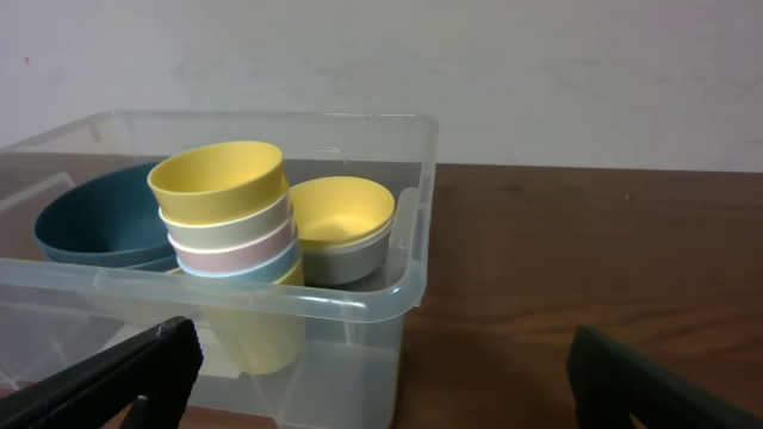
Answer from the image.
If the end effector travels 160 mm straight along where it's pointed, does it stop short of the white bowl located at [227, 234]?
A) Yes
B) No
B
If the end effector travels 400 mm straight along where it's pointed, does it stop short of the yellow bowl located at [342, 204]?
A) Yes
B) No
B
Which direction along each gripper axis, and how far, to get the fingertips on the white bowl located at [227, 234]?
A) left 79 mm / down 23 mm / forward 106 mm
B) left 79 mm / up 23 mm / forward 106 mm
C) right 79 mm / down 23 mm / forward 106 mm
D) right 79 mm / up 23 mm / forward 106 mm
A
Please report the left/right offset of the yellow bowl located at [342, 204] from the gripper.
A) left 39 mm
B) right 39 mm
A
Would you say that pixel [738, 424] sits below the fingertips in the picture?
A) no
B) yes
B
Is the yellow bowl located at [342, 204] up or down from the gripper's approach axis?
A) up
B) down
B
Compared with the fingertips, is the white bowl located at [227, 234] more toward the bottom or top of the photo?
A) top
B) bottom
A
